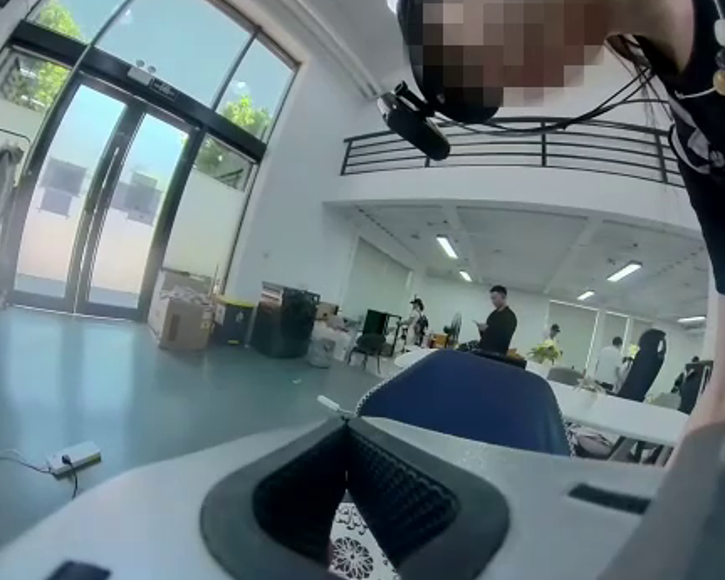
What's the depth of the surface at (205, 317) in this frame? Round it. ~7 ft
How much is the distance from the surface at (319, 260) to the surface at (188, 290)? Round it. ~7 ft
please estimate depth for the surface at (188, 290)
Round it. ~7 ft
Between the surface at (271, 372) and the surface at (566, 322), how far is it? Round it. ~23 ft
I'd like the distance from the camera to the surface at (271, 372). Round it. ~7 ft
